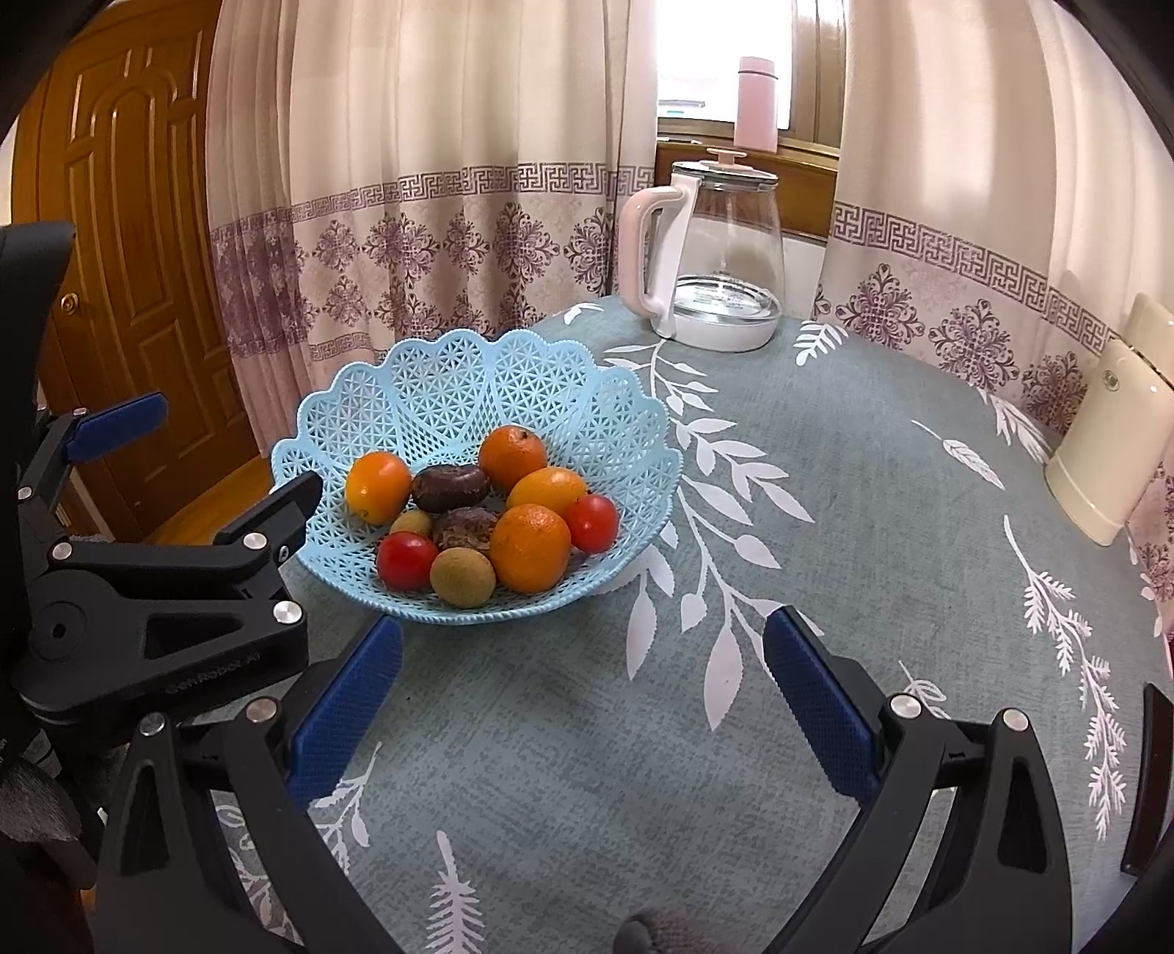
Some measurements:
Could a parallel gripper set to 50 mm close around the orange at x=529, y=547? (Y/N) Y
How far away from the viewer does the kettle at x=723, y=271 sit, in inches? 15.9 in
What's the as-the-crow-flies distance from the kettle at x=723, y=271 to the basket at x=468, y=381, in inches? 11.1 in
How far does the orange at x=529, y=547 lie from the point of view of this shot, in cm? 18.8 cm
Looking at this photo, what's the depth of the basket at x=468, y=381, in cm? 30.3 cm
